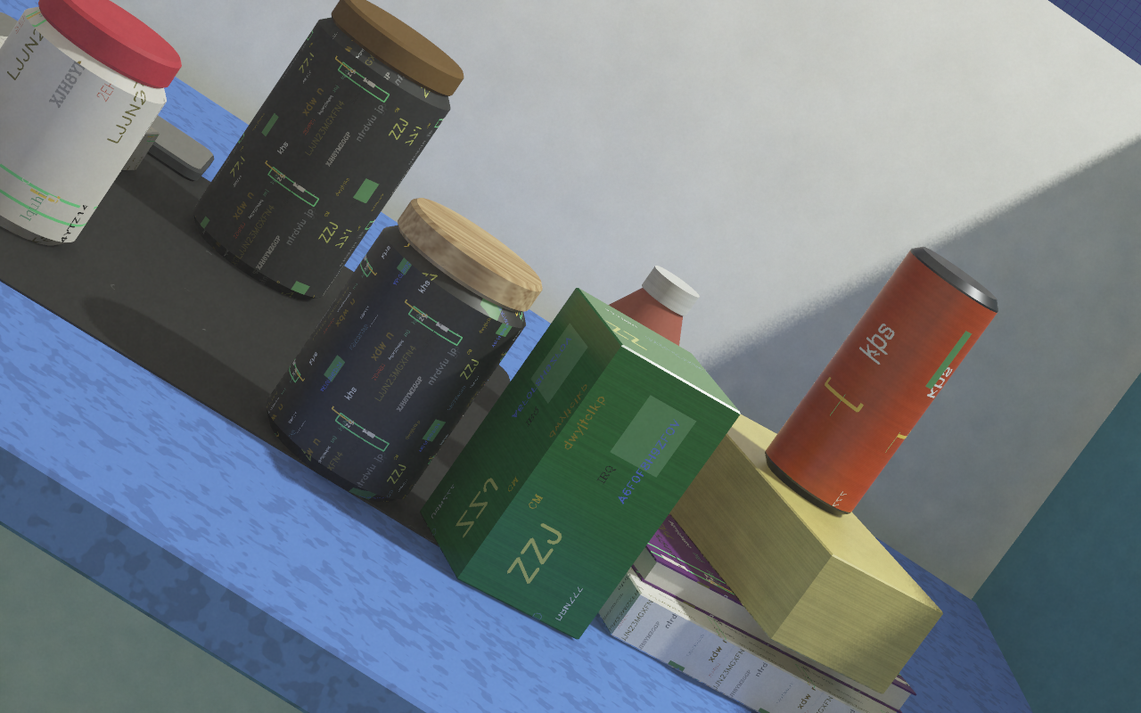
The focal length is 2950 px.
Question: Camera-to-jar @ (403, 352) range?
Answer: 131 cm

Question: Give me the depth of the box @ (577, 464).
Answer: 131 cm

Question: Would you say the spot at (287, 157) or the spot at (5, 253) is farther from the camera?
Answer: the spot at (287, 157)

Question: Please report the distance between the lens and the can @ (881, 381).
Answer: 145 cm

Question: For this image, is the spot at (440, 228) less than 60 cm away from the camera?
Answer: nope

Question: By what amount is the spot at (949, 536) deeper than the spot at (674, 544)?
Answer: 60 cm

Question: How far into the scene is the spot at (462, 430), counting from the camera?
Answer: 156 cm

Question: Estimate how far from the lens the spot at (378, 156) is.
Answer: 156 cm

